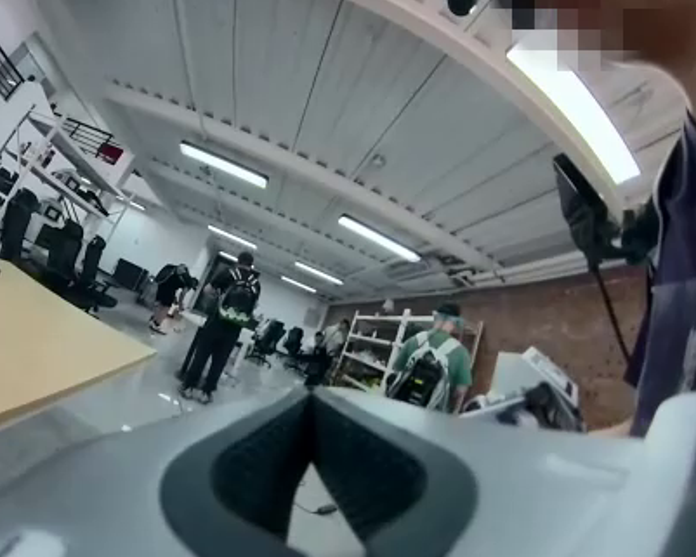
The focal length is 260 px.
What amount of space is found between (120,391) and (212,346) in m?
0.959

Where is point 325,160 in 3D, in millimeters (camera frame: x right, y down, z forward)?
(-217, -1261, 2624)

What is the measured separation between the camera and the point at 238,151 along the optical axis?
2717mm

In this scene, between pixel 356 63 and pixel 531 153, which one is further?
pixel 531 153

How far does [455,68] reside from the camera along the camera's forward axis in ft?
4.374

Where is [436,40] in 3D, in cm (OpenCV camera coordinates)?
(50.2, -118.9, 102.9)

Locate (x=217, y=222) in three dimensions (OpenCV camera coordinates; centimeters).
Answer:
(-239.3, -102.2, 437.8)

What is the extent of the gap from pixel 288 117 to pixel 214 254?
3.703 m

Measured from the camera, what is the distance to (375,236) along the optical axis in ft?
10.276

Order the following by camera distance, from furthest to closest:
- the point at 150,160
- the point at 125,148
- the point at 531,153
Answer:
the point at 150,160 → the point at 125,148 → the point at 531,153

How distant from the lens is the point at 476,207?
259.8 cm

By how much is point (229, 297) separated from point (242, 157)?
70.66 inches

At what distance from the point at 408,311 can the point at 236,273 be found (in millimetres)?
2632

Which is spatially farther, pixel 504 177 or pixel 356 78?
pixel 504 177

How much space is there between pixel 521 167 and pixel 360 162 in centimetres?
146.6

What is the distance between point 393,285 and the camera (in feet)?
16.269

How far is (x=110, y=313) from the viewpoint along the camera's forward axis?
10.362ft

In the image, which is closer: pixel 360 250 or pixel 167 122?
pixel 167 122

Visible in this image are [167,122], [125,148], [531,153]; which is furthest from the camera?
[125,148]

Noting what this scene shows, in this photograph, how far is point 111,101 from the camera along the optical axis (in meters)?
2.058

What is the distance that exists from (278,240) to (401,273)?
2.290 m

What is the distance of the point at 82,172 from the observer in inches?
87.63

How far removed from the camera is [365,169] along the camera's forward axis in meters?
2.578
